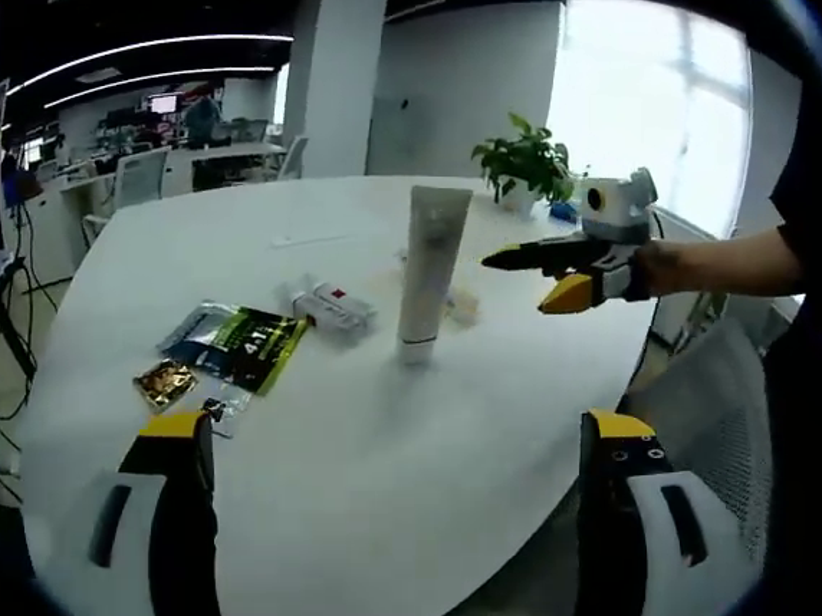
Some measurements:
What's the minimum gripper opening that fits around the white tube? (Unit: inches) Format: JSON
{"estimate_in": 1.8}
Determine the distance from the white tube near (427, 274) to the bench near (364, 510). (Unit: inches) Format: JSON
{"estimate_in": 8.1}
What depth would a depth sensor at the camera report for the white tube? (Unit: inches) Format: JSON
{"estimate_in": 10.7}
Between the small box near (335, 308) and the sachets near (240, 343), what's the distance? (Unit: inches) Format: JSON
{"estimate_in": 4.7}
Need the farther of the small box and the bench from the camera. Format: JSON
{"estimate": "small box"}
